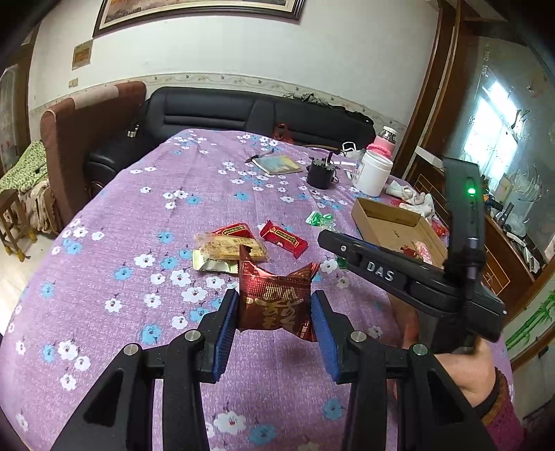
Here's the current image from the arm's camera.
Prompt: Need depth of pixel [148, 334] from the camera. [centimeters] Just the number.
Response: 17.1

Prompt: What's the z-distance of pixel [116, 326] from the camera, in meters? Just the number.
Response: 0.162

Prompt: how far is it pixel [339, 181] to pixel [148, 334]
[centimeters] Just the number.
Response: 53.9

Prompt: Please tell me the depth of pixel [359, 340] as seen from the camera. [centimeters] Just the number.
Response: 7.3

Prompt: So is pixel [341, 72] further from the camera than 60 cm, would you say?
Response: yes

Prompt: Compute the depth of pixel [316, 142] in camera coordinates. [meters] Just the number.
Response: 1.419

